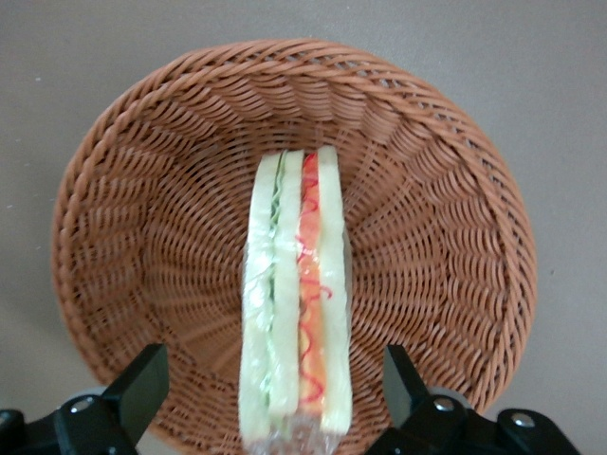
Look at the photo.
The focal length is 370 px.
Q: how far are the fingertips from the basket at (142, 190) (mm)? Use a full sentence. From the fingertips, the distance to the basket at (142, 190) comes to 152 millimetres.
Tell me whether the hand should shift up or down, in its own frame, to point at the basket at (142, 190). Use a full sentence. In the gripper's own frame, pointing straight at the basket at (142, 190) requires the gripper to move up.
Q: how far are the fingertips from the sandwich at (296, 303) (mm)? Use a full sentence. From the fingertips, the distance to the sandwich at (296, 303) comes to 22 millimetres.
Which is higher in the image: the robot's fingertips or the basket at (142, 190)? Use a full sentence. The basket at (142, 190) is higher in the image.
